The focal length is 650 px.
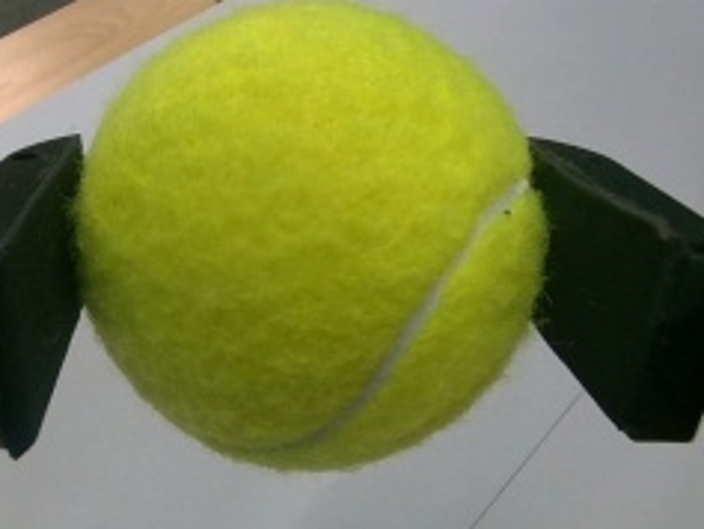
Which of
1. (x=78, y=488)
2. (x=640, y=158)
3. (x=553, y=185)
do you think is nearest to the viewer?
(x=553, y=185)

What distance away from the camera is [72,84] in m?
0.350

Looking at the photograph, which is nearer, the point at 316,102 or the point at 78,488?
the point at 316,102

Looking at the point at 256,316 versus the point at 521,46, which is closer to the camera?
the point at 256,316

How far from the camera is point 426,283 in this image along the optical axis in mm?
81

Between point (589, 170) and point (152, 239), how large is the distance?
63 mm

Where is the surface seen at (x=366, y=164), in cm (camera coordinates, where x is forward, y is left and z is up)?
(7.8, -0.2, 1.2)

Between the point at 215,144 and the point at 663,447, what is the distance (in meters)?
0.237

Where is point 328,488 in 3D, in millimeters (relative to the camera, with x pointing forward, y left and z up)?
(235, 9, -80)

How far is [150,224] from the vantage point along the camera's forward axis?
0.081 metres

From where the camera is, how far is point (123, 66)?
0.360 m

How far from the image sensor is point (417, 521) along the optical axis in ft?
0.763

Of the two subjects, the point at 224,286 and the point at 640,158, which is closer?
the point at 224,286

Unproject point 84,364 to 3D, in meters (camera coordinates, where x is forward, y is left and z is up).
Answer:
(0.252, 0.109, -0.041)

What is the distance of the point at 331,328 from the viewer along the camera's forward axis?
0.261 feet

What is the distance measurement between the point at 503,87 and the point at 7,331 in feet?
1.116

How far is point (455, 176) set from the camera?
0.271 ft

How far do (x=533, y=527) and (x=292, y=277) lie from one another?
194 mm

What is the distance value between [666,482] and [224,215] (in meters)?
0.230

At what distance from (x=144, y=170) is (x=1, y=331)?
0.087ft

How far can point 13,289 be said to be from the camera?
0.242ft

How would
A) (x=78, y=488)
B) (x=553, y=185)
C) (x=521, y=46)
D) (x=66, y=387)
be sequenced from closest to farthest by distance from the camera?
(x=553, y=185), (x=78, y=488), (x=66, y=387), (x=521, y=46)

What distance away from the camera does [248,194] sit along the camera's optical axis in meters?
0.077
